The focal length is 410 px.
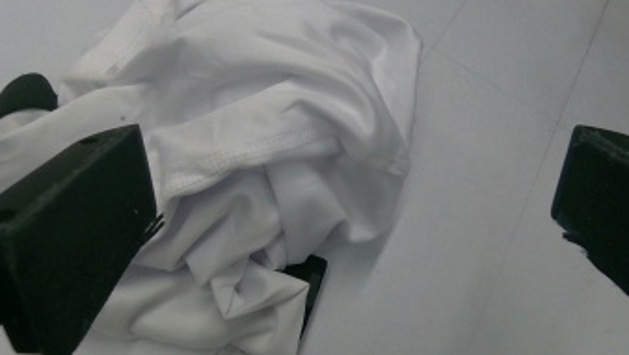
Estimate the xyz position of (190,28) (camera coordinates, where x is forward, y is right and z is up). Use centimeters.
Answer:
(15.1, -4.6, 5.5)

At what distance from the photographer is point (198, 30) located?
0.15 meters

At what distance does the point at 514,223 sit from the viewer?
8.34 inches

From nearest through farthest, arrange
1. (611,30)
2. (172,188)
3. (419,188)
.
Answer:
1. (172,188)
2. (419,188)
3. (611,30)

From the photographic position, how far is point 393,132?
0.487 feet

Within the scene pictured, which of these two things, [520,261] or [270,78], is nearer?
[270,78]

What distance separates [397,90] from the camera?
16.1 centimetres

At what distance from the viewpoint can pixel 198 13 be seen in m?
0.15

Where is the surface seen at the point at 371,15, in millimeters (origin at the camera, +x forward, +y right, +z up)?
(164, 23, 66)

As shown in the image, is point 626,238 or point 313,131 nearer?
point 626,238

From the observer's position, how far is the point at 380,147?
0.471 feet

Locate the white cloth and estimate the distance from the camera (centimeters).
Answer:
(276,140), 13.2 centimeters

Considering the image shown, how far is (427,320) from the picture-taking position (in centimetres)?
18.3

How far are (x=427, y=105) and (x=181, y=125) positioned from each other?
0.15 m

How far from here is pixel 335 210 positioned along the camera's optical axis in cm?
15.3

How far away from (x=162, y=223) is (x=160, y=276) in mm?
30

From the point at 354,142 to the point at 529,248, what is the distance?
0.423ft

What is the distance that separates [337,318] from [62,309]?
0.13 metres
